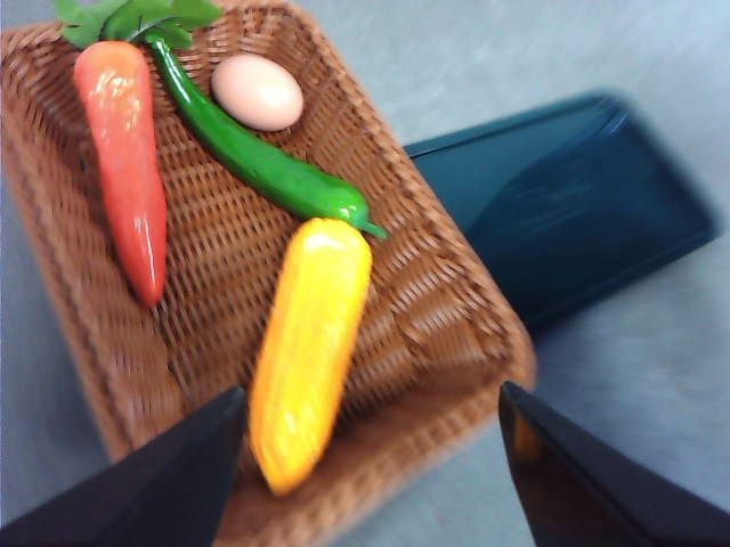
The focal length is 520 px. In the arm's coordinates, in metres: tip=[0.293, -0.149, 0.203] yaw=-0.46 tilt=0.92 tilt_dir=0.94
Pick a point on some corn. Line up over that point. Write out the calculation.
Corn: at (310, 336)
Going straight down, the gripper lands at: (316, 484)
Error right in the image ≈ -0.007 m
Error up in the image ≈ 0.069 m
Image right, in the arm's axes = (cos(yaw), sin(yaw)) = (cos(-0.46), sin(-0.46)) = (0.896, -0.444)
Image up, in the arm's axes = (-sin(yaw), cos(yaw)) = (0.444, 0.896)
Move = error right × image right + error up × image up = -0.007 × (0.896, -0.444) + 0.069 × (0.444, 0.896) = (0.024, 0.065) m
Goal = tip + move = (0.293, -0.149) + (0.024, 0.065) = (0.317, -0.084) m
Distance to move = √(0.024² + 0.065²) = 0.069 m
Already lined up (within 0.02 m)? 0.069 ≥ 0.02, so no
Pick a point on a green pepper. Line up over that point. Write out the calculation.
Green pepper: at (292, 182)
Going straight down, the gripper lands at: (316, 484)
Error right in the image ≈ -0.024 m
Error up in the image ≈ 0.171 m
Image right, in the arm's axes = (cos(yaw), sin(yaw)) = (cos(-0.46), sin(-0.46)) = (0.896, -0.444)
Image up, in the arm's axes = (-sin(yaw), cos(yaw)) = (0.444, 0.896)
Move = error right × image right + error up × image up = -0.024 × (0.896, -0.444) + 0.171 × (0.444, 0.896) = (0.054, 0.164) m
Goal = tip + move = (0.293, -0.149) + (0.054, 0.164) = (0.347, 0.015) m
Distance to move = √(0.054² + 0.164²) = 0.173 m
Already lined up (within 0.02 m)? 0.173 ≥ 0.02, so no
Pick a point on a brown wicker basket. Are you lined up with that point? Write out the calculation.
Brown wicker basket: at (441, 339)
Going straight down, the gripper lands at: (316, 484)
Error right in the image ≈ 0.071 m
Error up in the image ≈ 0.086 m
Image right, in the arm's axes = (cos(yaw), sin(yaw)) = (cos(-0.46), sin(-0.46)) = (0.896, -0.444)
Image up, in the arm's axes = (-sin(yaw), cos(yaw)) = (0.444, 0.896)
Move = error right × image right + error up × image up = 0.071 × (0.896, -0.444) + 0.086 × (0.444, 0.896) = (0.102, 0.046) m
Goal = tip + move = (0.293, -0.149) + (0.102, 0.046) = (0.395, -0.103) m
Distance to move = √(0.102² + 0.046²) = 0.112 m
Lined up (within 0.02 m)? 0.112 ≥ 0.02, so no
